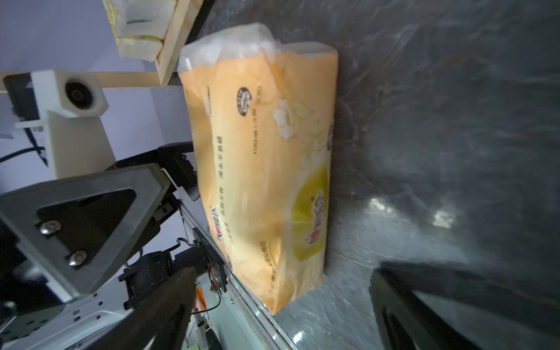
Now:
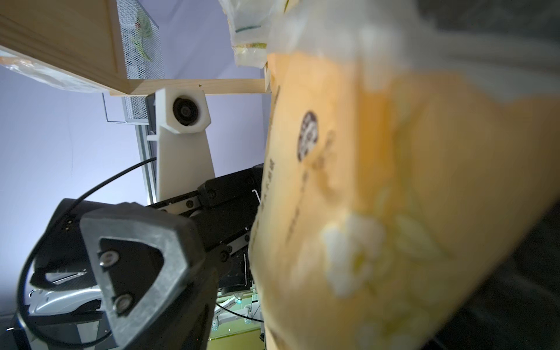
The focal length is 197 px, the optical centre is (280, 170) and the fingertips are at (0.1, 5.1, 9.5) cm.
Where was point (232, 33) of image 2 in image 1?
[119, 24]
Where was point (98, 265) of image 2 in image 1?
[39, 235]
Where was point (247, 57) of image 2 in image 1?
[136, 48]
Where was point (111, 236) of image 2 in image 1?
[57, 202]
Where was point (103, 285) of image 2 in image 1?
[49, 252]
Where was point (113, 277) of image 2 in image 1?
[62, 239]
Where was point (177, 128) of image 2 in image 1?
[73, 111]
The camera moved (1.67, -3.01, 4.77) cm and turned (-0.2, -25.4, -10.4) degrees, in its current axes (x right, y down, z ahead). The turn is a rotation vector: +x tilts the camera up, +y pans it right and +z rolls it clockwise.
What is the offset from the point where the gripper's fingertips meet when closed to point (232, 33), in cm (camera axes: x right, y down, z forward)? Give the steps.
In image 1: (119, 24)
Lens distortion: small, but non-square pixels can throw off triangulation
Estimated depth ≈ 16.6 cm
Right of the camera ≈ -4.1 cm
Down from the camera ≈ -10.9 cm
From the fingertips = (right, down, depth) - fingertips = (-4.1, -10.9, 16.6) - (0.1, 5.1, 9.5) = (-4.2, -16.0, 7.1) cm
Between the fingers? no
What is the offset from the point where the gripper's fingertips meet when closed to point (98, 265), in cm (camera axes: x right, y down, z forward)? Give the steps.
In image 1: (39, 235)
Lens distortion: small
With the camera's turn undone = (39, 235) rotated by (0.2, 25.4, 10.4) degrees = (182, 190)
Shift in x = 182 - 98 = 84 px
Pixels from centre = 182 - 280 = -98 px
Depth = (focal length × move right - pixels from centre × move ahead) / shift = (197 × 1.67 - (-98) × 4.77) / 84 = (328.99 - (-467.46)) / 84 = 796.45 / 84 = 9.5 cm
Right of the camera ≈ -8.8 cm
Down from the camera ≈ 4.3 cm
From the fingertips = (right, down, depth) - fingertips = (-8.8, 4.3, 9.5) - (0.1, 5.1, 9.5) = (-8.9, -0.8, 0.0) cm
Between the fingers? no
